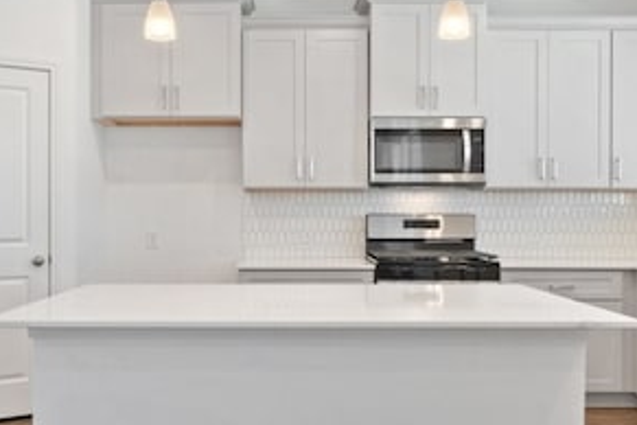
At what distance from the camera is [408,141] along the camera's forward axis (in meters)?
4.34

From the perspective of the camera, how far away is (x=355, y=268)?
13.6 feet

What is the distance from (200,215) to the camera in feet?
15.1

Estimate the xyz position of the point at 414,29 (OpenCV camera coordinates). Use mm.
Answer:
(575, -1093, 4304)

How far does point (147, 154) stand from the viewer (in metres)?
4.61

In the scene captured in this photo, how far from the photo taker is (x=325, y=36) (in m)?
4.35

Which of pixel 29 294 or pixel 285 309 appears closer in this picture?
pixel 285 309

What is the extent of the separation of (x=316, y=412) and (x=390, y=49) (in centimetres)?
262

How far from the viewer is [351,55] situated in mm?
4350

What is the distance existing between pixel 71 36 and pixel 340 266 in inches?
79.1

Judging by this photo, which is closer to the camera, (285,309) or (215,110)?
(285,309)

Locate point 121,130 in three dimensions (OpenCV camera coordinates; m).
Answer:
(-1.26, -0.53, 4.60)

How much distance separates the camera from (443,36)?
8.17 ft

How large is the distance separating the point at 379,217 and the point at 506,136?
3.05 ft

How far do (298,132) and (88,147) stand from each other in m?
1.27

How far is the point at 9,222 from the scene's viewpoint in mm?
3934

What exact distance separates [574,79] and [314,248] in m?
1.93

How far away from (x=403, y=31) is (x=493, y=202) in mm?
1258

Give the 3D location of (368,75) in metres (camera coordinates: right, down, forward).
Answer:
(0.30, -0.83, 4.34)

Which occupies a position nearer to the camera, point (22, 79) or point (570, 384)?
point (570, 384)

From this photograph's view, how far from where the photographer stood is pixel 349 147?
14.3 feet
